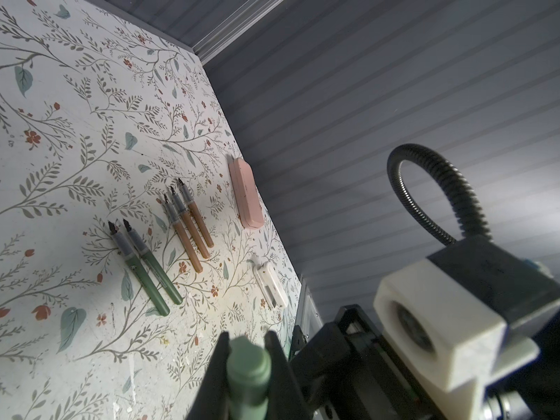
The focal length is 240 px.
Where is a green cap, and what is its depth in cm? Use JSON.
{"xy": [247, 366], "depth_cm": 6.8}
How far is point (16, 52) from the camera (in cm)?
23.7
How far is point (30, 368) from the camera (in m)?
0.174
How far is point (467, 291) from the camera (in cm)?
6.9
